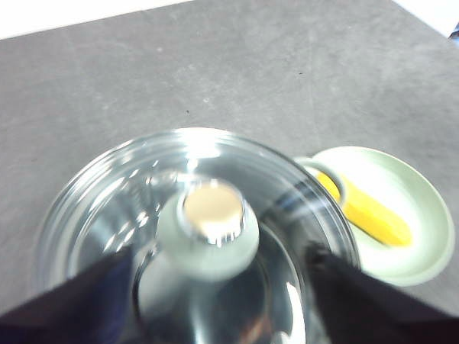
Along the tool axis, the corn located at <363, 210> sits beyond the tool tip by 10.2 inches.
Along the tool axis, the lid located at <218, 217> sits beyond the tool tip by 3.0 inches.
Along the tool axis, the plate located at <385, 177> sits beyond the tool tip by 13.4 inches.
Relative to the jaws, the side-to-side position of the plate located at <385, 177> is 9.0 inches to the right.
With respect to the gripper tips, the lateral displacement of the corn located at <363, 210> is 6.6 inches to the right.
